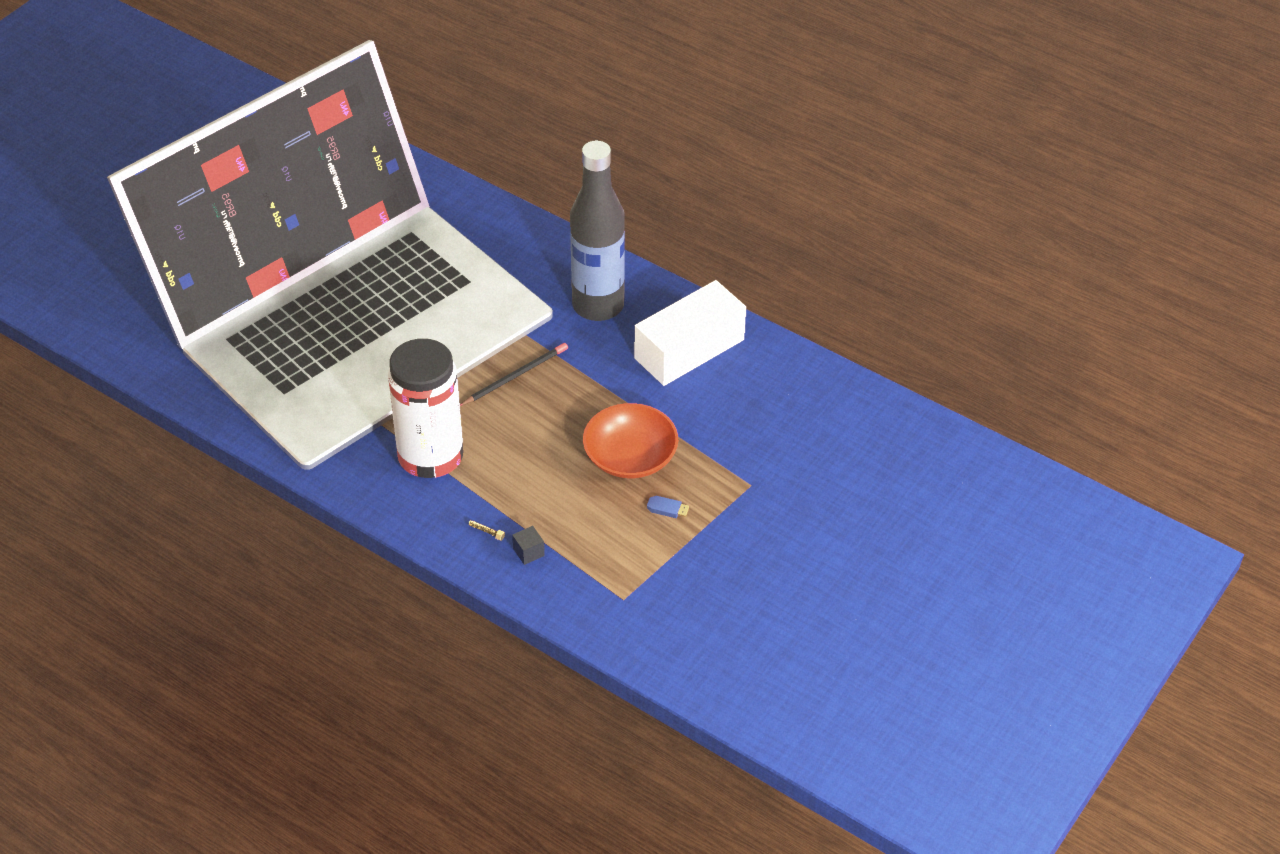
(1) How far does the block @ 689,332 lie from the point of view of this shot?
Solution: Approx. 2.36 meters
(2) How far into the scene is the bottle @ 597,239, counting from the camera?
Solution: Approx. 2.35 meters
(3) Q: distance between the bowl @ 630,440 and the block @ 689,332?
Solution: Approx. 0.14 meters
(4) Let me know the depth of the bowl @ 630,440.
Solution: Approx. 2.32 meters
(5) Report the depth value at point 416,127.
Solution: Approx. 3.58 meters
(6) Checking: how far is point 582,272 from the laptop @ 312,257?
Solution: Approx. 0.32 meters
